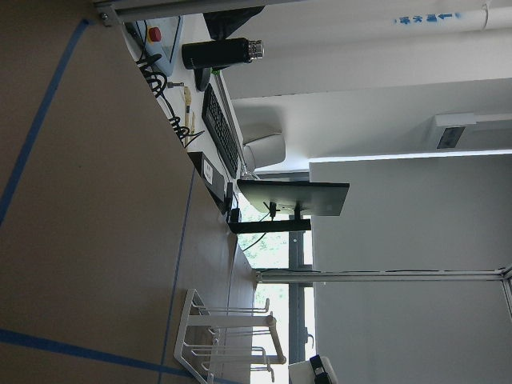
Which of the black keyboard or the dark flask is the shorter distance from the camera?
dark flask
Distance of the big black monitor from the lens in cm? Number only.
117.1
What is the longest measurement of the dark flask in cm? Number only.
22.5
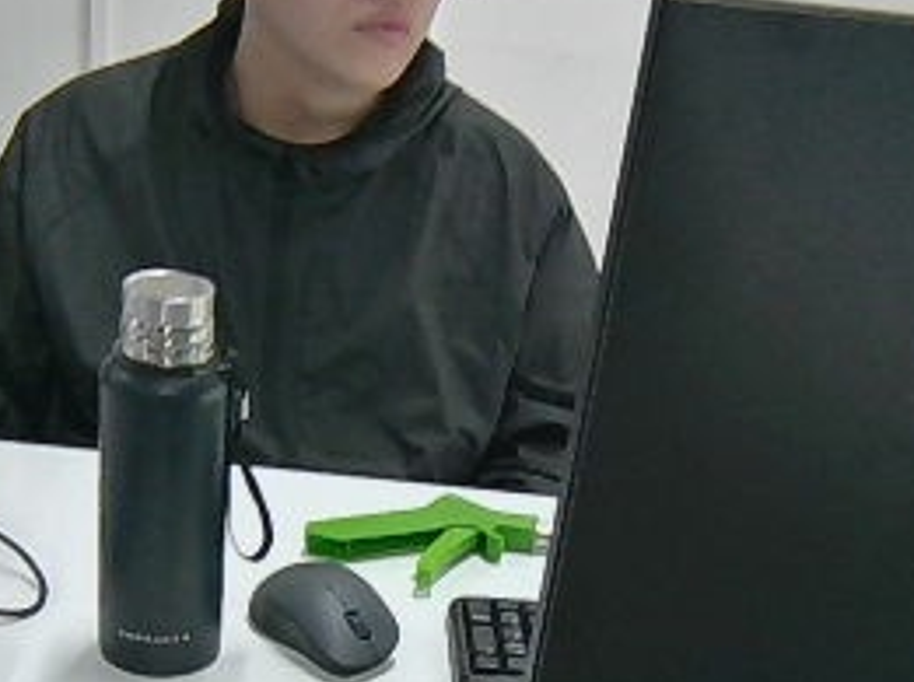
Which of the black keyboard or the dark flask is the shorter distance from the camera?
dark flask
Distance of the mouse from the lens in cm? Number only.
97.8
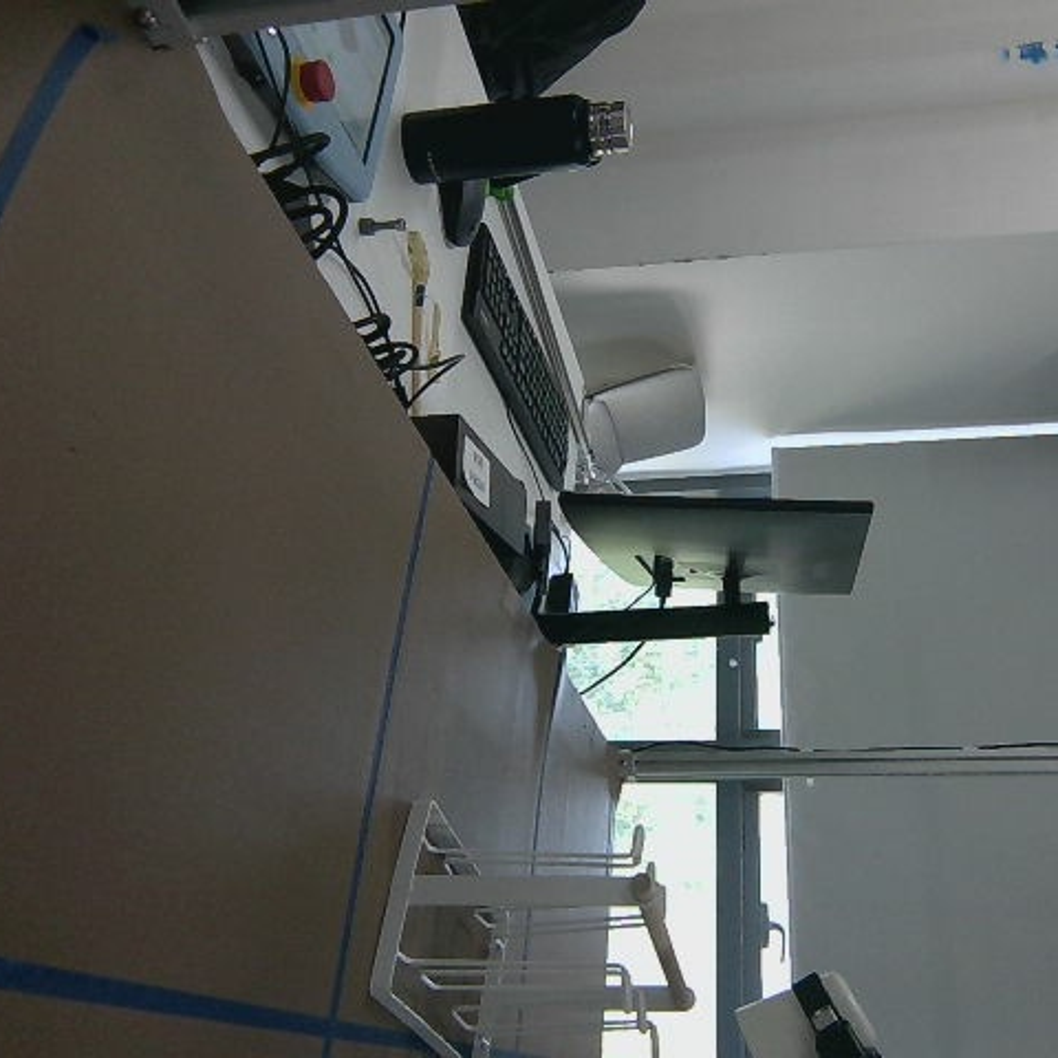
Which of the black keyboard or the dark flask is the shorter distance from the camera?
dark flask
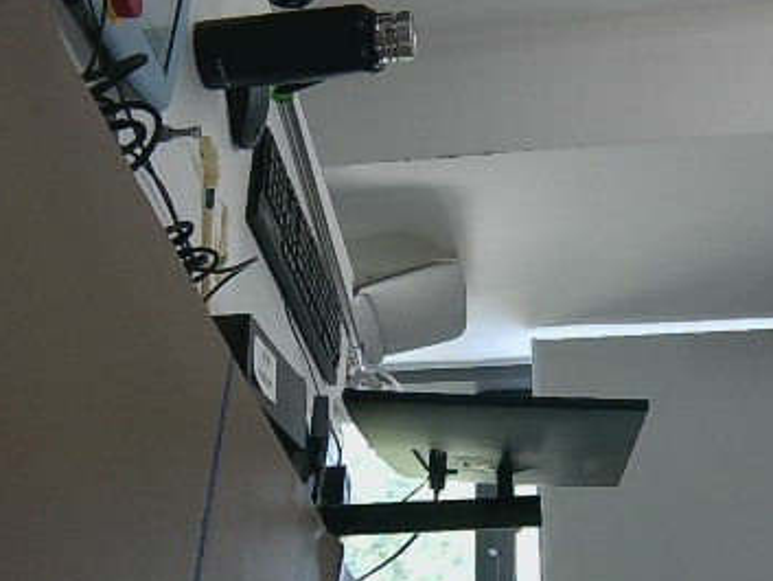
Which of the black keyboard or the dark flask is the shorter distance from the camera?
dark flask
